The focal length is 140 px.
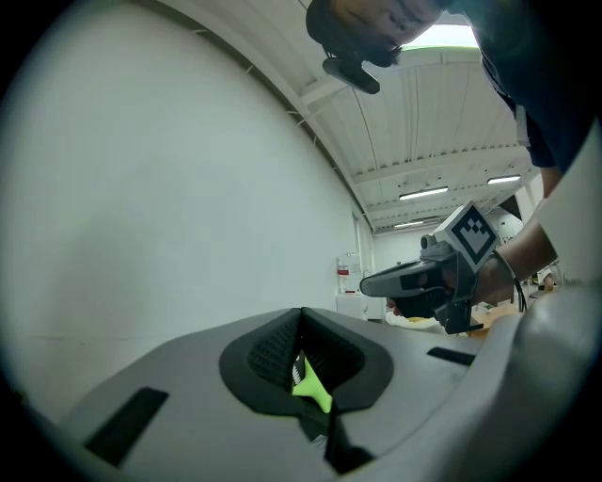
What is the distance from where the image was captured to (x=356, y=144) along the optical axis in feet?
6.86

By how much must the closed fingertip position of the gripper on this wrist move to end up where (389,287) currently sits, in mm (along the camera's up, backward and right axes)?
(-6, -47, 106)

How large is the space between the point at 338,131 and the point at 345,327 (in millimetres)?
2520

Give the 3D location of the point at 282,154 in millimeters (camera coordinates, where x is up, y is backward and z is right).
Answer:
(755, -1143, -146)

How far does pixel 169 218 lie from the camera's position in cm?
41.7

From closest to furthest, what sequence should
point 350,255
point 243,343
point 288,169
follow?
point 243,343 → point 288,169 → point 350,255

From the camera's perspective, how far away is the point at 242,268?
660 mm

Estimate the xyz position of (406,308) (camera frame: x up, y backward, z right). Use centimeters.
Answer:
(-9.5, -16.3, 15.2)

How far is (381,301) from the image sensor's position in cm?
230.5

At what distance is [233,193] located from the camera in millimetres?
682

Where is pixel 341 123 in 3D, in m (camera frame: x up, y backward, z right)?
(1.703, -1.696, 0.620)

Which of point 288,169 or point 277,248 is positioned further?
point 288,169

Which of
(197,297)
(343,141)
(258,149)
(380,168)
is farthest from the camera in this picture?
(380,168)

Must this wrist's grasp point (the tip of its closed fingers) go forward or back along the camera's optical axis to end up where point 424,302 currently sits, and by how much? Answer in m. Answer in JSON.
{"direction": "forward", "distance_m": 0.038}

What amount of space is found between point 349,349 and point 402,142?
3237mm

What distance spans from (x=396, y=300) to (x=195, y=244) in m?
0.64

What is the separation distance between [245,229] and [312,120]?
1.63 metres

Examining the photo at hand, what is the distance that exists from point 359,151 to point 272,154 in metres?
2.04

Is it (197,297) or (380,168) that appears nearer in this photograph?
(197,297)

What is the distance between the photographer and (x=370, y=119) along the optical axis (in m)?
1.60

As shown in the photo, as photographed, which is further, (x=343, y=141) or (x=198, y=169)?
(x=343, y=141)

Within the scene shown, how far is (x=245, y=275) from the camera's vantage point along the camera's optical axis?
0.67m

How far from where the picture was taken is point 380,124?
1.68 m

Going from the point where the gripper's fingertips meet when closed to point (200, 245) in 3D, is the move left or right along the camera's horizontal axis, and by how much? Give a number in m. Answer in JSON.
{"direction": "left", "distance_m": 0.403}

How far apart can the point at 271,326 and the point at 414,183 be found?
15.159ft

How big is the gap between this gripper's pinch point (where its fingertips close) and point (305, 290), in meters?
1.04

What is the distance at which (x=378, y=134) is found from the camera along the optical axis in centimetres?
186.7
